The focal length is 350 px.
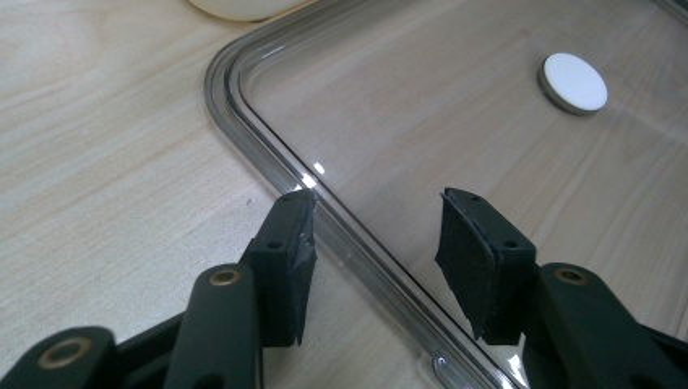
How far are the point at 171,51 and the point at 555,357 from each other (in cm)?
14.8

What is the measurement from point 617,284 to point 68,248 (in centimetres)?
19.2

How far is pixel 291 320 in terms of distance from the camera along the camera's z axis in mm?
68

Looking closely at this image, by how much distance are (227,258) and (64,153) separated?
0.197 feet

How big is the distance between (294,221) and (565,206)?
12.9 centimetres

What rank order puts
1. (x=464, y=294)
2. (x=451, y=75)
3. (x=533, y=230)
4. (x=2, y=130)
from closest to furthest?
(x=464, y=294), (x=2, y=130), (x=533, y=230), (x=451, y=75)

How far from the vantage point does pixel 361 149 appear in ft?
0.44

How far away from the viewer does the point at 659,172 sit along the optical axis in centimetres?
17.4

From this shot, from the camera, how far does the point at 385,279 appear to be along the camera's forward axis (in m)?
0.12

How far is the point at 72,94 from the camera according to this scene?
11.5 cm

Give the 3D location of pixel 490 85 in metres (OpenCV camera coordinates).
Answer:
(0.071, -0.053, 0.169)

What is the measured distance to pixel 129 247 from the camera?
10.1cm

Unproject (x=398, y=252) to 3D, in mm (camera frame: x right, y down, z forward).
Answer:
(19, 20, 122)

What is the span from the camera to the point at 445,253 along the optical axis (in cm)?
9.3

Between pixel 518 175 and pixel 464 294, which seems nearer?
pixel 464 294

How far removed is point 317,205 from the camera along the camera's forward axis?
4.77 inches

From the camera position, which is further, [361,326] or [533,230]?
[533,230]

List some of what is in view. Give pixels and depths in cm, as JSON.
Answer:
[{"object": "disc", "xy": [573, 81], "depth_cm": 17.6}]
